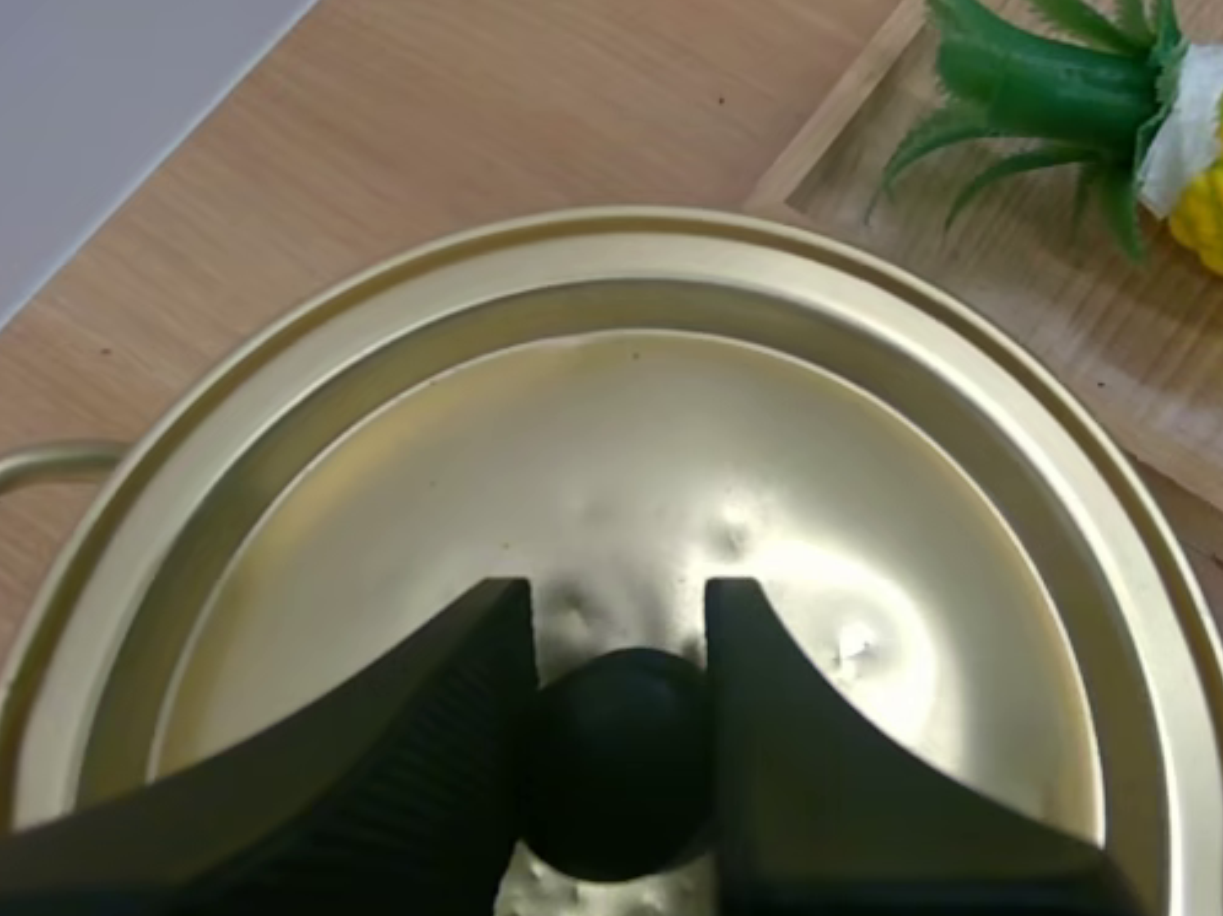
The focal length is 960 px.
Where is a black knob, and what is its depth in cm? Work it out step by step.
Position in the image: (620, 742)
Edge pixels: (615, 652), (615, 880)
Size in pixels = 880 − 652 = 228 px
Actual size ≈ 2.6 cm
Depth = focal length × actual size / size in pixels = 960 × 2.6 / 228 = 10.9 cm
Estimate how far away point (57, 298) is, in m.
0.249
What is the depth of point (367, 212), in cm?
25.3
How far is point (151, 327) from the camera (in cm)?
24.6
